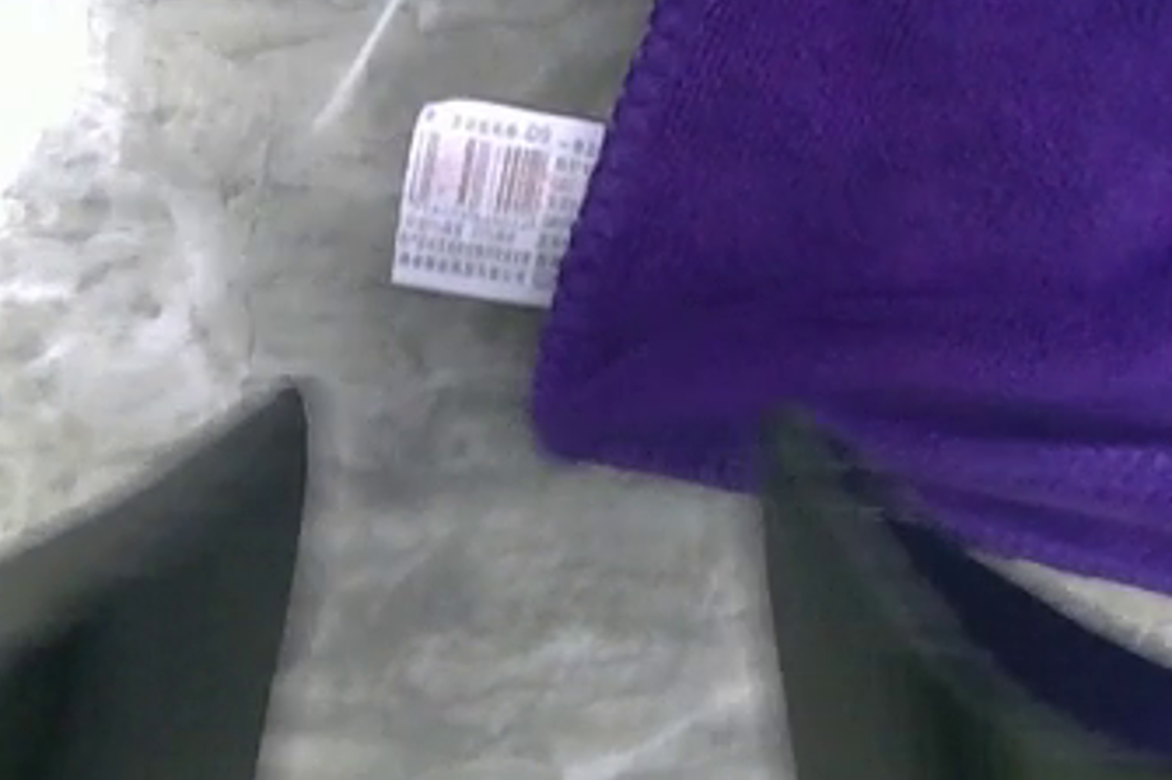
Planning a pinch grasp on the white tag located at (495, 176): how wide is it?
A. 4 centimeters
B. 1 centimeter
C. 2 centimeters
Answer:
C.
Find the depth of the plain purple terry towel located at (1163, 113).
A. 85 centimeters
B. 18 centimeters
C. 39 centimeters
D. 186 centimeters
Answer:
B.
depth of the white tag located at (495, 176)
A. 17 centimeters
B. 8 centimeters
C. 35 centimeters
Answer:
A.
